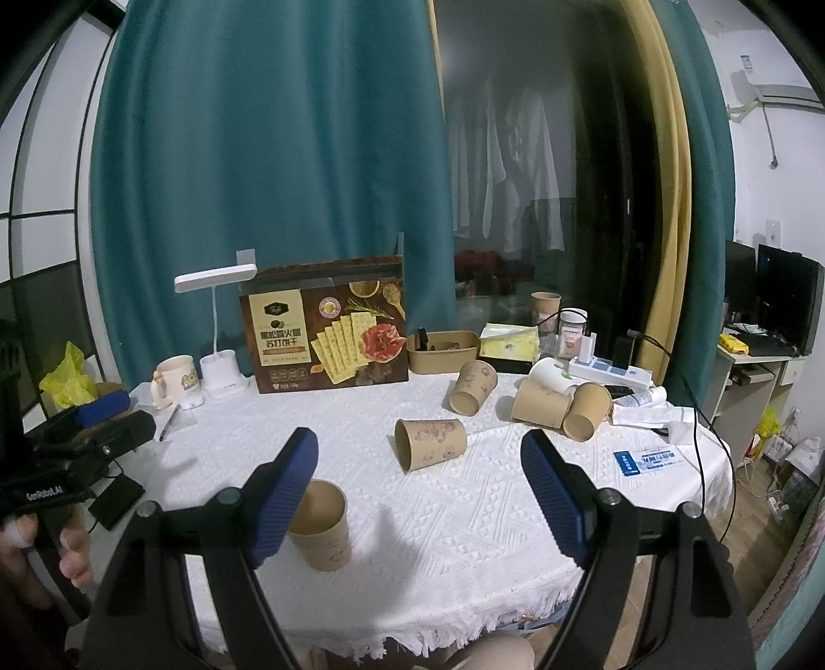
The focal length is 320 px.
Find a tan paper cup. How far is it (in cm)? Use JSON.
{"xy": [422, 442], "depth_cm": 38.2}
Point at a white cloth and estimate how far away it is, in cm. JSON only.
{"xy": [457, 552], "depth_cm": 28.0}
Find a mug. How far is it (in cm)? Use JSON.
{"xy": [176, 382], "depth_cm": 53.9}
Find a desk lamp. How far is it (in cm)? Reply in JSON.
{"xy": [225, 380], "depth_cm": 61.5}
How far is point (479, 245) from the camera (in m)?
1.147
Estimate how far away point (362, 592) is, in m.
0.235
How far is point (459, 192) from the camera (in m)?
1.035
